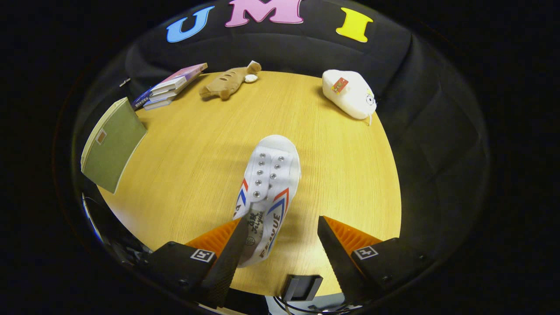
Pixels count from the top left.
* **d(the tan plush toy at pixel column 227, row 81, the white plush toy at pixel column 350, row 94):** 36.0 cm
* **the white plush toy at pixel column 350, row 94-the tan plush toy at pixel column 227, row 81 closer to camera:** the white plush toy
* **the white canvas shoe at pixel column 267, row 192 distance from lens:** 19.2 cm
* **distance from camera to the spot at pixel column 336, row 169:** 26.5 cm
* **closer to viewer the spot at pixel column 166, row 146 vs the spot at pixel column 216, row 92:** the spot at pixel column 166, row 146
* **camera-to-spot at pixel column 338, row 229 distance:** 11.1 cm
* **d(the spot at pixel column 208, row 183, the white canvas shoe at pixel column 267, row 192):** 12.2 cm
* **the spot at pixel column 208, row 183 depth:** 23.3 cm
